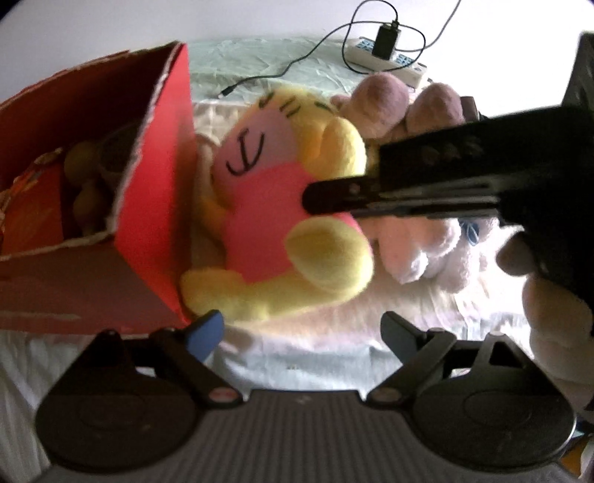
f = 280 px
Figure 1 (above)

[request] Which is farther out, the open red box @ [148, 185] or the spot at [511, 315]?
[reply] spot at [511, 315]
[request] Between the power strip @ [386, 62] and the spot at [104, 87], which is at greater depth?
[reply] power strip @ [386, 62]
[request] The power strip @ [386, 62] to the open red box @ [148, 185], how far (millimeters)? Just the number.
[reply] 496
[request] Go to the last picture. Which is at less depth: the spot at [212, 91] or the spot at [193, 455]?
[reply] spot at [193, 455]
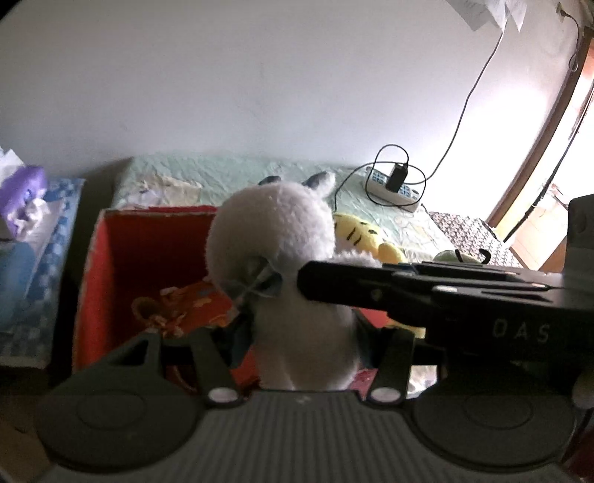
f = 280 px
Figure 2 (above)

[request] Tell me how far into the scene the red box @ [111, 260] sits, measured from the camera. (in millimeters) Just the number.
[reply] 249
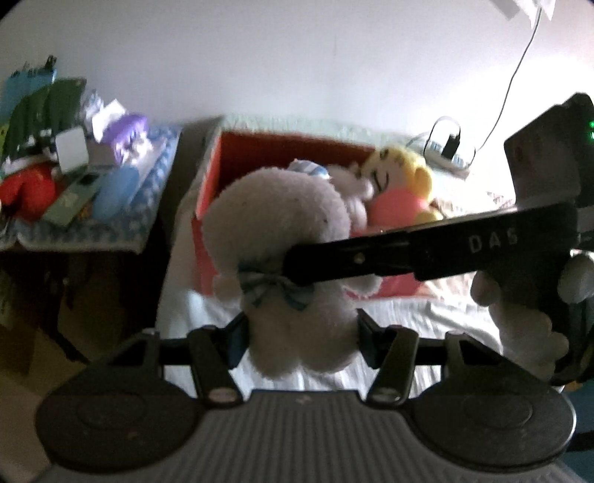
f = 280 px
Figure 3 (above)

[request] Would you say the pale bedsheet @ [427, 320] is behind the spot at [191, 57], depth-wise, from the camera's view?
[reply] No
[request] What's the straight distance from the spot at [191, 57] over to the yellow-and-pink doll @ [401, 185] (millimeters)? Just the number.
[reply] 630
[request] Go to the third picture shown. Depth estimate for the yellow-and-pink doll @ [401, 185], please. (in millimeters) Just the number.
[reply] 336
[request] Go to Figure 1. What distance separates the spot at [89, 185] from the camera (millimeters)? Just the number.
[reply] 186
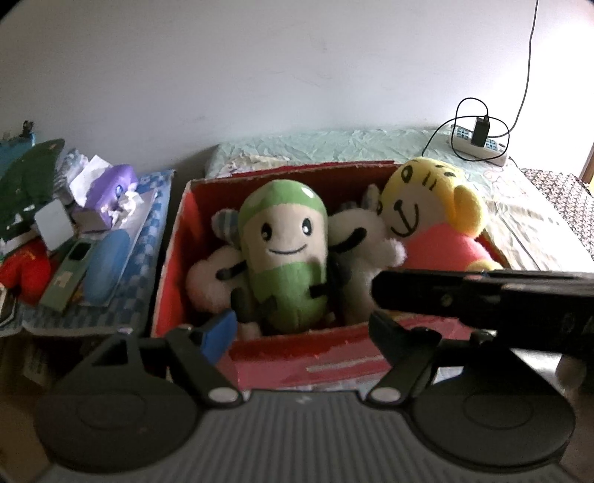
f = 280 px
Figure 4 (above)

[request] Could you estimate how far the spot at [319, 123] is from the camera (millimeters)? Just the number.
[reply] 648
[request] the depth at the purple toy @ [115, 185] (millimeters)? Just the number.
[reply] 458
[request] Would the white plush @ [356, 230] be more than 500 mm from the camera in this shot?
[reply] No
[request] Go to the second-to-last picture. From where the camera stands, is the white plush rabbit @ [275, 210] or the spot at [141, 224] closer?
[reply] white plush rabbit @ [275, 210]
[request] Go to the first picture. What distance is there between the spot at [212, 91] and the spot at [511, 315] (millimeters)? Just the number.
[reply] 473
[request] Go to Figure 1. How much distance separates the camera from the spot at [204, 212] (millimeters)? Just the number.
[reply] 206
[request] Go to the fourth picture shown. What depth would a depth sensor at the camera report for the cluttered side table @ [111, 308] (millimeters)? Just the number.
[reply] 332
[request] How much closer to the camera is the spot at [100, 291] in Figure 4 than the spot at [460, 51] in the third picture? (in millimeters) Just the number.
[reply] 255
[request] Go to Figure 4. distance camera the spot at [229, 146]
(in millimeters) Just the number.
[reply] 619
